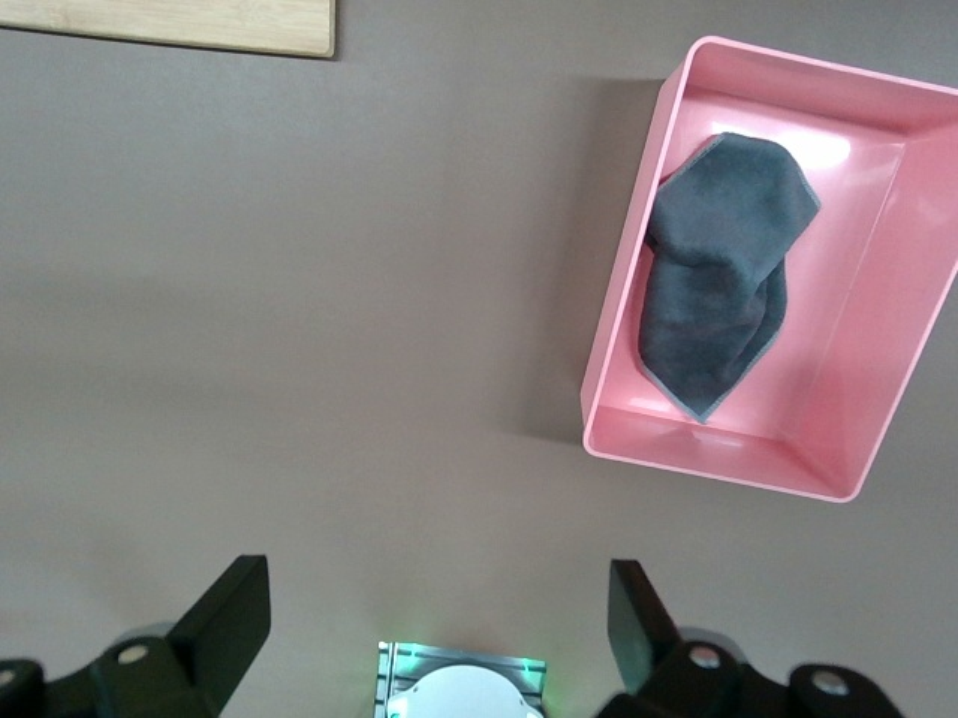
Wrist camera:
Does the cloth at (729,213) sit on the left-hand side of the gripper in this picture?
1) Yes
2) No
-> 2
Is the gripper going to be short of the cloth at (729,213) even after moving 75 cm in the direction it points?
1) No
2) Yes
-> 1
